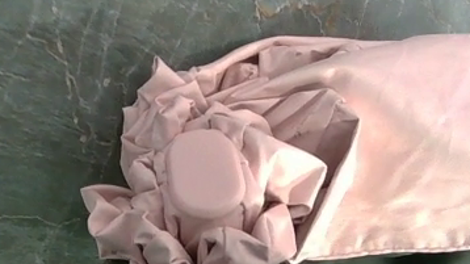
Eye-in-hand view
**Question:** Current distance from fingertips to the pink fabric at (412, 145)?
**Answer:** About 0.065 m

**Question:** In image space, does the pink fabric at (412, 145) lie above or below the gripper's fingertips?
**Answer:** Above

